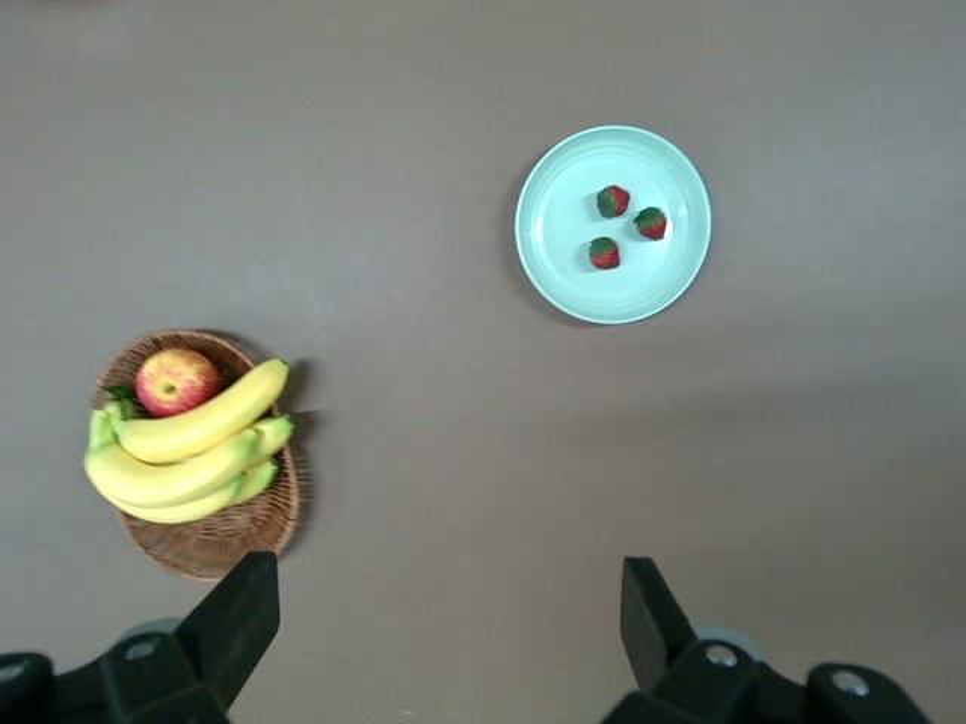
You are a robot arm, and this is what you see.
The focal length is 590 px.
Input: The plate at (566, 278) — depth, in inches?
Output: It's roughly 24.3in from the lens.
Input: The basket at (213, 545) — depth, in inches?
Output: It's roughly 25.7in from the lens.
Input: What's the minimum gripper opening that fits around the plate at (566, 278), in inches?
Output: roughly 7.9in
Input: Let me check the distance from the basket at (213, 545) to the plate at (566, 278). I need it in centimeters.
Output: That's roughly 49.0cm.
